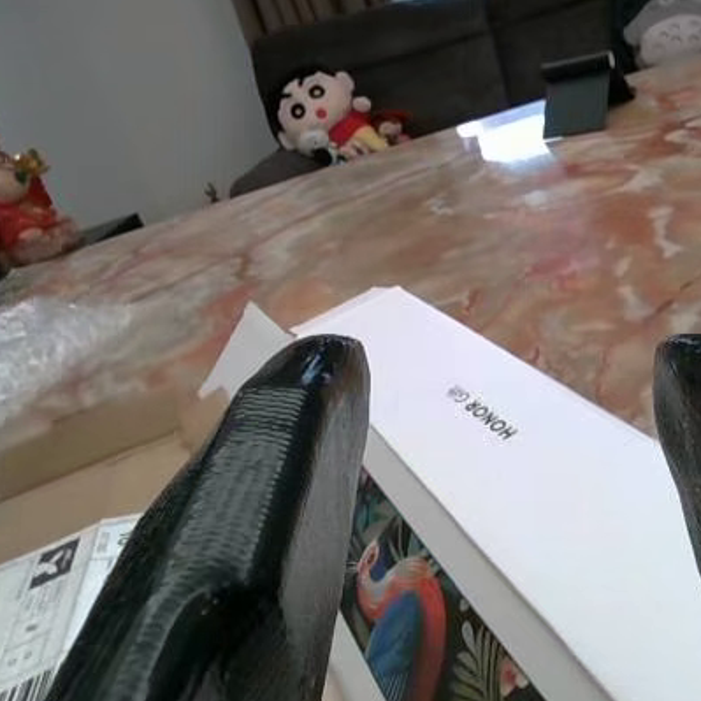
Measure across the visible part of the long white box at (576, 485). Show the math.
True size ≈ 6.5 cm
Endpoints: (454, 581), (643, 434)
Size in the image = √((643 - 454)² + (581 - 434)²) = 239 px
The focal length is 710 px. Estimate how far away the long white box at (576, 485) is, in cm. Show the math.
Distance = focal length × true size / size in the image = 710 × 6.5 / 239 = 19.3 cm
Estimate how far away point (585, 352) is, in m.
0.33
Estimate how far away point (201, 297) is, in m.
0.59
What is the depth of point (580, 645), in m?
0.15
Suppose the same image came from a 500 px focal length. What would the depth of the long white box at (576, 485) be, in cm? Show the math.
Distance = focal length × true size / size in the image = 500 × 6.5 / 239 = 13.6 cm
